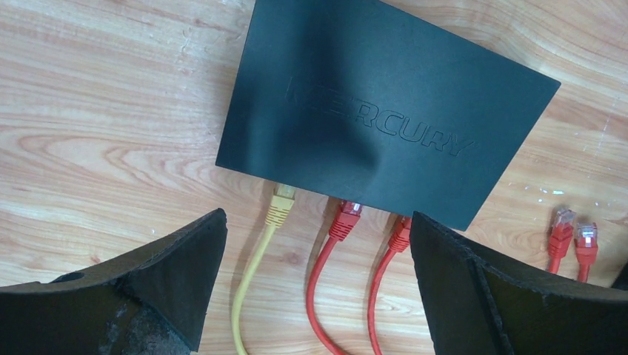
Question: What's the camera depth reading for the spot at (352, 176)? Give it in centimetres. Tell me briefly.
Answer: 17.7 cm, roughly.

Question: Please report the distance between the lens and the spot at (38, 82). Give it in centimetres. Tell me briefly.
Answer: Looks like 16.1 cm.

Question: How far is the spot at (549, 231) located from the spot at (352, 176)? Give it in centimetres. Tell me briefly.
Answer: approx 18.0 cm

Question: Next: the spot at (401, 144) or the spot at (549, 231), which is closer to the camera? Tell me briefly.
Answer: Looks like the spot at (401, 144).

